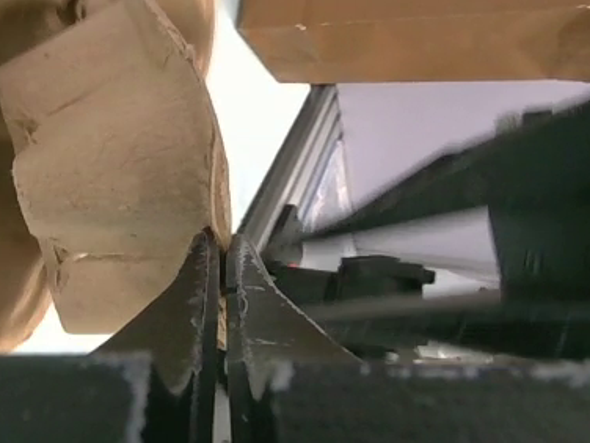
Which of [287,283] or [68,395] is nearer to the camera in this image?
[68,395]

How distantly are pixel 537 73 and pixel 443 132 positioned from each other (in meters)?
0.263

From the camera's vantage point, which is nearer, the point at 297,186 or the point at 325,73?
the point at 325,73

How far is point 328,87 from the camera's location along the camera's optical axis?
754 millimetres

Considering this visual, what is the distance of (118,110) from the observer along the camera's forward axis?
6.00 inches

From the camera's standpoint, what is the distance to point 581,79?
50.5 centimetres

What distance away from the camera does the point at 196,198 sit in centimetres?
14.7

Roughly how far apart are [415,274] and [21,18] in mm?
378

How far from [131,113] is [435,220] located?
0.272ft

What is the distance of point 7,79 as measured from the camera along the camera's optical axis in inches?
6.30

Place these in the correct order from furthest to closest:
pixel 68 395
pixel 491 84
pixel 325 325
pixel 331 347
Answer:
pixel 491 84, pixel 325 325, pixel 331 347, pixel 68 395

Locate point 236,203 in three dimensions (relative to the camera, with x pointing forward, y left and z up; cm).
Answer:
(51.0, 5.0, 1.6)

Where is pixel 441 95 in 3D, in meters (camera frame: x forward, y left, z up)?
(0.732, -0.171, 0.150)

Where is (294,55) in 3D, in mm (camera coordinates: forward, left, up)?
(518, 1, 142)

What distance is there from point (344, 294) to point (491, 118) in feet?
1.089

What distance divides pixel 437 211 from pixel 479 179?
0.013 metres

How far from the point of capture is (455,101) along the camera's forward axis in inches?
28.82

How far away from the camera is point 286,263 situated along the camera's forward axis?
593mm

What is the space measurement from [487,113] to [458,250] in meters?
0.190

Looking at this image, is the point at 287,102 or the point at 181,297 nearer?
the point at 181,297

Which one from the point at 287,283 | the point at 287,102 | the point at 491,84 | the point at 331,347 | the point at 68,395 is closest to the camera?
the point at 68,395

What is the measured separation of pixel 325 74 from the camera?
1.801ft

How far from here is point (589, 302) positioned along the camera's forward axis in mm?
153
